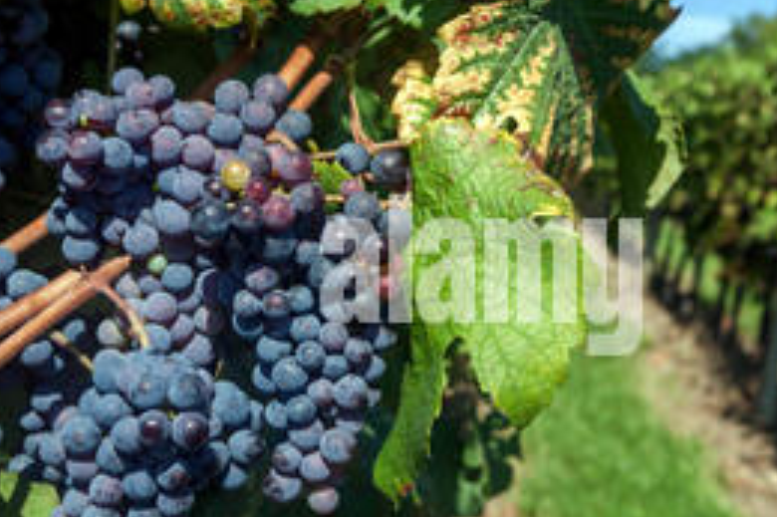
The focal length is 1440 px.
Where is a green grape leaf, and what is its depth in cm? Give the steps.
Pixel: (497, 264)
Edges: (455, 124), (539, 410)
Span in the image = sqrt((539 - 455)^2 + (410 - 124)^2) = 298 px
True span ≈ 9.6 cm
Depth = focal length * true span / span in the image = 1440 * 9.6 / 298 = 46.4 cm
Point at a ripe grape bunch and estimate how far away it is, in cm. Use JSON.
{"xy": [192, 321], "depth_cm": 48.4}
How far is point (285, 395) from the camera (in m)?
0.489
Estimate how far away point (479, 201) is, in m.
0.466
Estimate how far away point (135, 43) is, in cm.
58.1
